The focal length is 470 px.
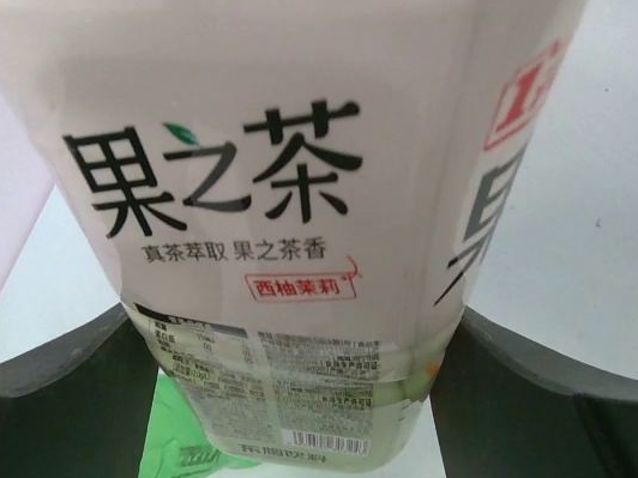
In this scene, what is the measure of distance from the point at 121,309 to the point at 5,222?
2.030 ft

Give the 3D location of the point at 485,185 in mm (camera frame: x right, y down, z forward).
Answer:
(23, -7, 64)

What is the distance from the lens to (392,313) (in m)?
0.08

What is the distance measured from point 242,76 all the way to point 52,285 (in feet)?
2.01

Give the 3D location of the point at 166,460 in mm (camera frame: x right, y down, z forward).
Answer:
(-78, 113, 233)

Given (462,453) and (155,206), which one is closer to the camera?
(155,206)

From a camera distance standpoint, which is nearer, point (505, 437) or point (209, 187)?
point (209, 187)

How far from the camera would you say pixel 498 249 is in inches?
9.95

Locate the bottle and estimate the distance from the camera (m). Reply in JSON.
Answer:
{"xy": [272, 128], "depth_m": 0.056}

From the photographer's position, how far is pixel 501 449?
0.09 m

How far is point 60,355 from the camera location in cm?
8.9

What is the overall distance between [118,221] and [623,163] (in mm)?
236

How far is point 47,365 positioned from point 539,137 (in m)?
0.25

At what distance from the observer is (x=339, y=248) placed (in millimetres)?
69

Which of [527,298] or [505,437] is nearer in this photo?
[505,437]

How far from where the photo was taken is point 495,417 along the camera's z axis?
0.09 m

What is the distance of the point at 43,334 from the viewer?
0.56 m

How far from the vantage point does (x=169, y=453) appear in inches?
9.21
